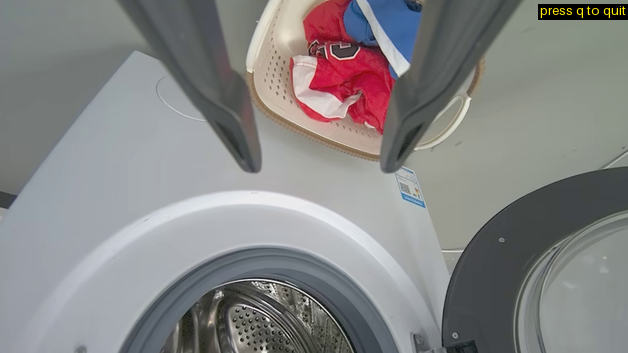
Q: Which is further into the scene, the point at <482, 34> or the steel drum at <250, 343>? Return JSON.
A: {"estimate": "steel drum at <250, 343>"}
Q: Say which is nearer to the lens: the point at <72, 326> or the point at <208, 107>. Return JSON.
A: {"estimate": "point at <208, 107>"}
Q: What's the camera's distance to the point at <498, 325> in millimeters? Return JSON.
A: {"estimate_mm": 365}
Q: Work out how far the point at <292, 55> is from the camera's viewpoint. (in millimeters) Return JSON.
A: {"estimate_mm": 515}
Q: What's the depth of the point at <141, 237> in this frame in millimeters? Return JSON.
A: {"estimate_mm": 336}
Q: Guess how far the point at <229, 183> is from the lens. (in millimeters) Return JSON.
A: {"estimate_mm": 419}
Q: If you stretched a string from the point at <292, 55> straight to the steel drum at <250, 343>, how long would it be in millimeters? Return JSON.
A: {"estimate_mm": 607}
